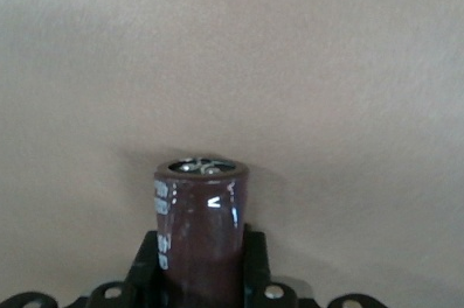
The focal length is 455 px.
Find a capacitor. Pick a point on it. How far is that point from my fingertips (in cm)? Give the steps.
Where the fingertips would meet: pixel (204, 274), depth ~ 16.4 cm
Capacitor: pixel (201, 256), depth ~ 12.9 cm
Forward = object depth - fingertip depth = 12.9 - 16.4 = -3.5 cm
Right of the fingertips ~ 0.1 cm
Down from the fingertips ~ -1.9 cm
Distance = sqrt(forward**2 + right**2 + down**2) = sqrt((-3.5)**2 + 0.1**2 + (-1.9)**2) = 4.0 cm
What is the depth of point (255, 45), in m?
0.158
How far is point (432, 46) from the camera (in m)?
0.157
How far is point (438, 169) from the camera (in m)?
0.160
